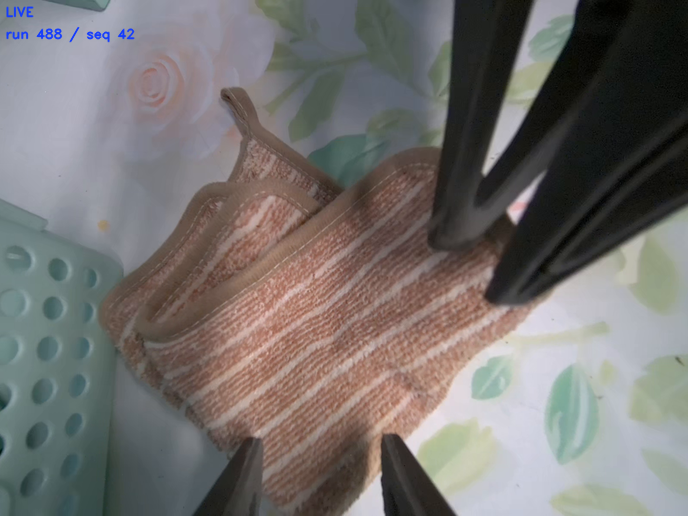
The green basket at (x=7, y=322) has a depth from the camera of 3.6 in.
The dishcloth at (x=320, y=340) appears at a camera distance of 4.7 in.
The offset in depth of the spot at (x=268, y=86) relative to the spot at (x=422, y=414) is 1.8 in.
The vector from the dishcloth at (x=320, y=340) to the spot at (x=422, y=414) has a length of 1.9 in.
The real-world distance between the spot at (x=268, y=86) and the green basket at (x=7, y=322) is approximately 5.9 in.
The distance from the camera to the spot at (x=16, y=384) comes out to 3.6 in.
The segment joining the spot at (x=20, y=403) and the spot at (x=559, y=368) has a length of 8.2 in.
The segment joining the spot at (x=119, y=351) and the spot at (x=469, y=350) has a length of 6.4 in.
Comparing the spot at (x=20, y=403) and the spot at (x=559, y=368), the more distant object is the spot at (x=559, y=368).
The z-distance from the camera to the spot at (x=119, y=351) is 5.3 in.
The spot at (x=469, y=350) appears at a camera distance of 4.4 in.
